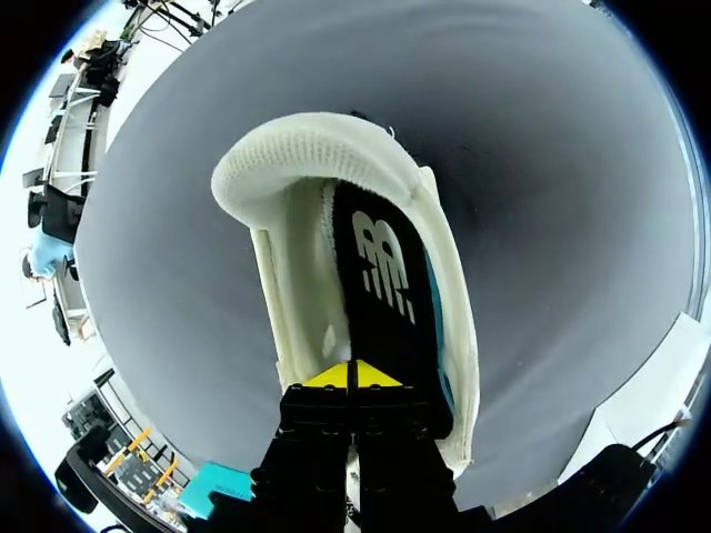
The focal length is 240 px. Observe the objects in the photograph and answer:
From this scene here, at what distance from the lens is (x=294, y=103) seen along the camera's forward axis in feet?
0.46

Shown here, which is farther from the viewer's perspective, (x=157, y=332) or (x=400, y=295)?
(x=157, y=332)

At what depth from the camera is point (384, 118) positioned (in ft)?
0.44

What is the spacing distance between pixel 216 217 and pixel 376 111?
153 mm

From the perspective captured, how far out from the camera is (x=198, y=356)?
0.734ft

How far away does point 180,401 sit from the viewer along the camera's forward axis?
27.4 cm

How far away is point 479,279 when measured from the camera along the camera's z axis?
150mm

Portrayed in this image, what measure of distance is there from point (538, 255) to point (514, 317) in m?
0.05

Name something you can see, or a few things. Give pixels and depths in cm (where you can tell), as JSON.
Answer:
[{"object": "white knit shoe", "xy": [334, 167]}, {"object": "flat black insole", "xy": [383, 301], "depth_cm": 11.5}]

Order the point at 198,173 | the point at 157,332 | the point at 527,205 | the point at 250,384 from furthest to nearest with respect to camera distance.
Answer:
1. the point at 157,332
2. the point at 250,384
3. the point at 198,173
4. the point at 527,205

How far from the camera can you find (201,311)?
0.665 ft

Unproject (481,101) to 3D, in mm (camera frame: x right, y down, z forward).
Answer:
(93, -124, 118)

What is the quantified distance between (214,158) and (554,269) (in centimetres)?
29.9

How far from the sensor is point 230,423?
252 millimetres

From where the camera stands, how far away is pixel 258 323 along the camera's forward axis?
191 millimetres

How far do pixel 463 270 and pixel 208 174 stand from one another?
22.3cm

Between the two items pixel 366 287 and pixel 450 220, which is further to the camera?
pixel 450 220

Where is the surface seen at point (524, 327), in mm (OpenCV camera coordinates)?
(140, 45, 151)
